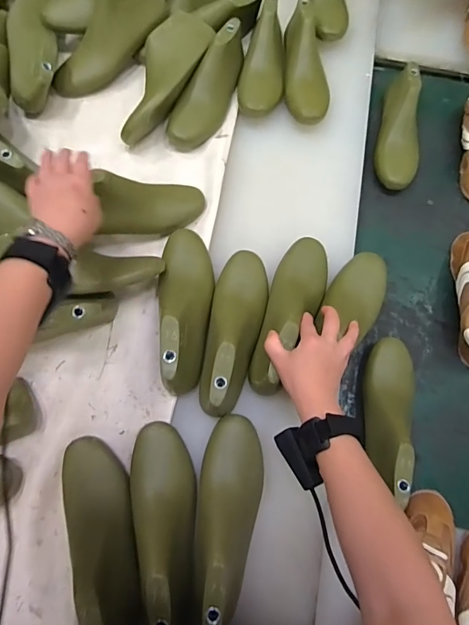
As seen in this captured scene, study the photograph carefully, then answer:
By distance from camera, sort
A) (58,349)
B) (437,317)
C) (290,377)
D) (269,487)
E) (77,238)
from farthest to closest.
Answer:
(437,317) → (58,349) → (269,487) → (290,377) → (77,238)

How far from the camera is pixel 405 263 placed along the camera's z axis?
68.1cm

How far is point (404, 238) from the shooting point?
0.693m

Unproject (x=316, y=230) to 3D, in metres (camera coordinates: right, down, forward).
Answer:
(0.138, -0.137, 0.664)

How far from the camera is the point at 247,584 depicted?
50.4 cm

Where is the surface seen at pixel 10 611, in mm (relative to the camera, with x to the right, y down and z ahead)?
(-267, 356, 470)

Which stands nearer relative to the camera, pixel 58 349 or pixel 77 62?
pixel 58 349

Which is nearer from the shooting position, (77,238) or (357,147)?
(77,238)

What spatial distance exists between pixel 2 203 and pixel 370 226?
1.953 feet

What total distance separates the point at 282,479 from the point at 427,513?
7.26 inches

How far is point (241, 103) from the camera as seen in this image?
0.704 m

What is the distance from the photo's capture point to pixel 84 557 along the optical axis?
1.460 ft

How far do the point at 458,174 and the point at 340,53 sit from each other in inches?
12.81

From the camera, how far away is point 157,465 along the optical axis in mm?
503

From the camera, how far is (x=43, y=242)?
387 mm

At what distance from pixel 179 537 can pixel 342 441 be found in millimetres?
233

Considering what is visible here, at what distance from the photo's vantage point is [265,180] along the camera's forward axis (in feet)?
2.247

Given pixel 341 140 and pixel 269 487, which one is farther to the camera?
pixel 341 140

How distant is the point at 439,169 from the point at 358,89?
21.5cm

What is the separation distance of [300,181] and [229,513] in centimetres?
53.3

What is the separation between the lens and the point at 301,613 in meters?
0.494

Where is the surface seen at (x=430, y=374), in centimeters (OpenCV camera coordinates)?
(31.8, 10.1, 64.0)

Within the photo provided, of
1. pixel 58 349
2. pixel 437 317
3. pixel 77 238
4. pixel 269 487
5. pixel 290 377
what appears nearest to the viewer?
pixel 77 238
